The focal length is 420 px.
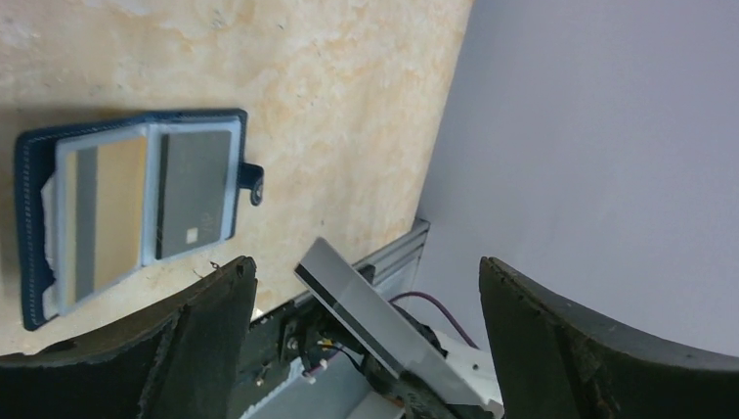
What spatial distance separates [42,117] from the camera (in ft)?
0.657

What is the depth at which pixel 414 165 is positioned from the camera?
644mm

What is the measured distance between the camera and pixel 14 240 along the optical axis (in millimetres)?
209

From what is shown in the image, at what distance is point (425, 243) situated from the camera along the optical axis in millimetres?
815

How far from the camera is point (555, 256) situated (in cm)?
69.1

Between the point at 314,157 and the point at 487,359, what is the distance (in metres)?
0.304

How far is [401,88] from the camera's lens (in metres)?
0.513

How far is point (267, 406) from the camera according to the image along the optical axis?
0.501 m

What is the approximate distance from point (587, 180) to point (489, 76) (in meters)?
0.223

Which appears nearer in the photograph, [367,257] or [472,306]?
[367,257]

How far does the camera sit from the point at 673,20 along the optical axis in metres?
0.552

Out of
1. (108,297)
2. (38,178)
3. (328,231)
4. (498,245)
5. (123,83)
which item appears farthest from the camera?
(498,245)

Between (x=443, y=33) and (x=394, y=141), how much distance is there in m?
0.160

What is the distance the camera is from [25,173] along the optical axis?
0.585 ft

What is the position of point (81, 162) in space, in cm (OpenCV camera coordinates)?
(-13.6, -2.2, 19.7)

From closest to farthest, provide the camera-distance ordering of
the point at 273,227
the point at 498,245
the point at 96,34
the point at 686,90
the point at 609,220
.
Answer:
the point at 96,34 → the point at 273,227 → the point at 686,90 → the point at 609,220 → the point at 498,245

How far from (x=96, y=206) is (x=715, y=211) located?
70.6 cm

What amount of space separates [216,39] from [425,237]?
600mm

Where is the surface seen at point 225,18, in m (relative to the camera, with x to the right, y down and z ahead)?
(-0.092, -0.122, 0.267)

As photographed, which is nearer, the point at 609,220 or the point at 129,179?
the point at 129,179

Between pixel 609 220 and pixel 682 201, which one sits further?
pixel 609 220

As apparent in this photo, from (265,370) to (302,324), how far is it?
6.4 centimetres

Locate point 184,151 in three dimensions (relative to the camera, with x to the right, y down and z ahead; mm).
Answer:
(-117, -37, 264)
